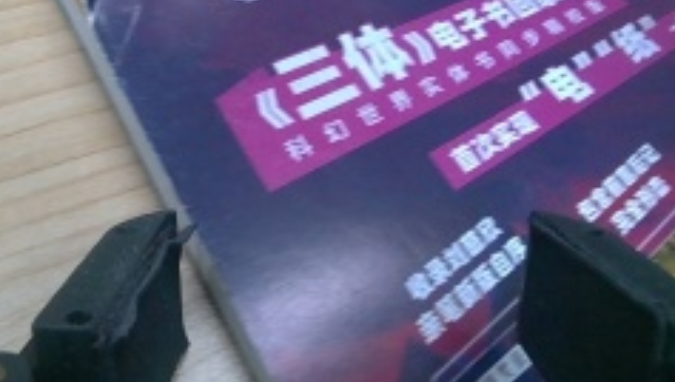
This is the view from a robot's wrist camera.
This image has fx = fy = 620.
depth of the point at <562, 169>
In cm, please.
Estimated at 13.9 centimeters.
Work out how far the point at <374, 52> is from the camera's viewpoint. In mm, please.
It's 143 millimeters away.
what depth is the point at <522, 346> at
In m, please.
0.110 meters, roughly.
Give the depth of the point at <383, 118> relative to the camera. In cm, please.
Its depth is about 13.2 centimeters.
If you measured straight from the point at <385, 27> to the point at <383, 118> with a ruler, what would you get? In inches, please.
Roughly 1.1 inches in a straight line.
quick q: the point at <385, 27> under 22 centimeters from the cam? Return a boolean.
True
